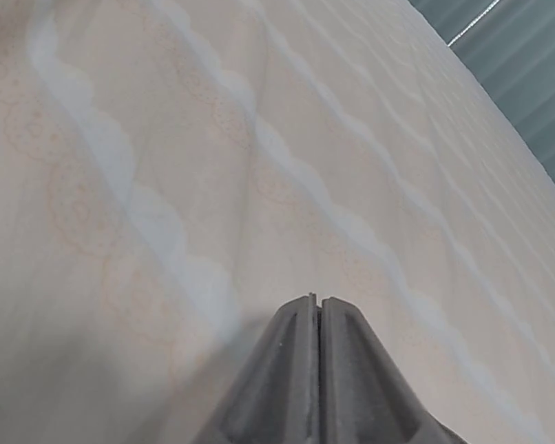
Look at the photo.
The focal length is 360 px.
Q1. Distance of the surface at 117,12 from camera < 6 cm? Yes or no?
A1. No

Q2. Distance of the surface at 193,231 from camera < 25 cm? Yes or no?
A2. Yes

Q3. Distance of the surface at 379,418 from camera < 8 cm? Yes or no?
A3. Yes

